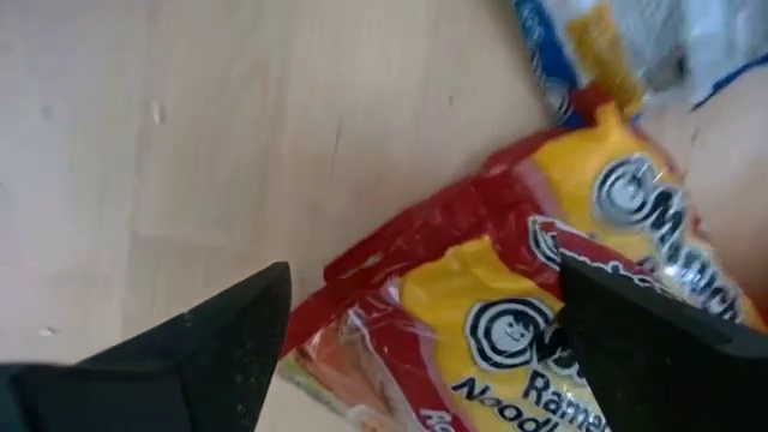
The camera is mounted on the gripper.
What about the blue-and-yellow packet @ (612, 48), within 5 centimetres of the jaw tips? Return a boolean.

False

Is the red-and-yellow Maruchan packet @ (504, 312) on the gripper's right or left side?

Going by the photo, right.

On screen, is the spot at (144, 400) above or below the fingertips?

The spot at (144, 400) appears below the fingertips in the picture.

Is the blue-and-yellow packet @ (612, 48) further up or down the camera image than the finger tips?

In the camera image, the blue-and-yellow packet @ (612, 48) appears further up.

